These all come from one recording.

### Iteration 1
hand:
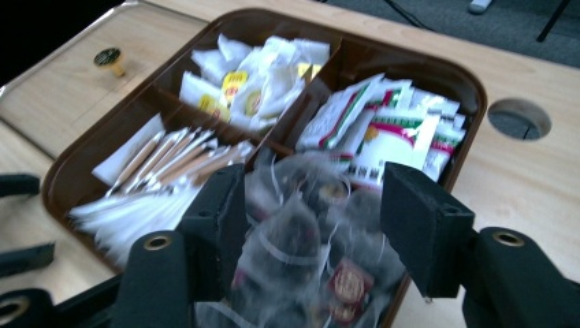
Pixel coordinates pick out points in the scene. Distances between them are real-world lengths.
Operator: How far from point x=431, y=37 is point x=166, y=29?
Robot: Roughly 338 millimeters in a straight line.
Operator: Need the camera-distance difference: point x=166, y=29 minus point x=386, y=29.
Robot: Point x=166, y=29 is 55 millimeters farther back.
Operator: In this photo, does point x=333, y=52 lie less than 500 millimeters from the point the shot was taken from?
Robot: Yes

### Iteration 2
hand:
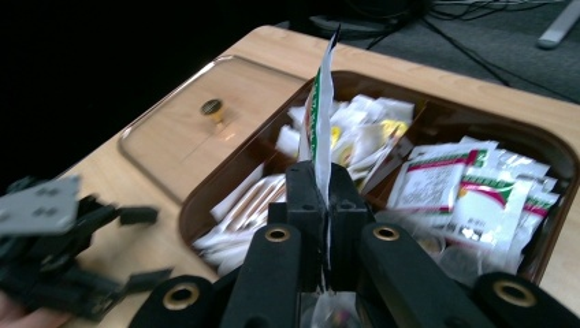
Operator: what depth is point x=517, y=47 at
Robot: Roughly 1248 millimeters from the viewpoint.
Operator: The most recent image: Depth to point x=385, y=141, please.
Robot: Depth: 284 millimeters.
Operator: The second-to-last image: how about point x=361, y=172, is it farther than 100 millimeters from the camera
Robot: Yes
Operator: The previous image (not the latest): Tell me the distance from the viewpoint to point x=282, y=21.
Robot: Looks like 290 millimeters.
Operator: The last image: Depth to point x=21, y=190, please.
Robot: Looks like 231 millimeters.
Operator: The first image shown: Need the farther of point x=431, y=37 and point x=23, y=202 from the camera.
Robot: Point x=431, y=37 is farther.
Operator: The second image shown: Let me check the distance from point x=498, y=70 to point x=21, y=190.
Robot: About 1484 millimeters, straight-line.
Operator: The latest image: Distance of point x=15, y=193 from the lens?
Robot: The camera is 228 millimeters from point x=15, y=193.
